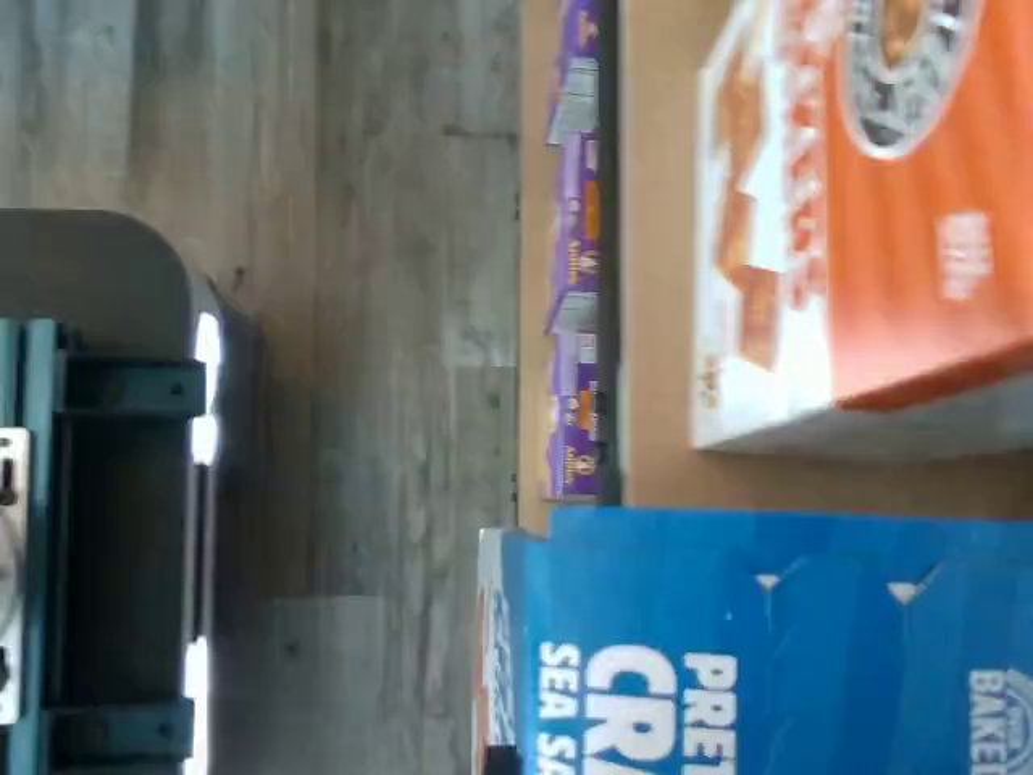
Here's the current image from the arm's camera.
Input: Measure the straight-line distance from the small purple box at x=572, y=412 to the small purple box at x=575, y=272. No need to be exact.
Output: about 12 centimeters
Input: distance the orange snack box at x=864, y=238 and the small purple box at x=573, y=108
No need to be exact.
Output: about 79 centimeters
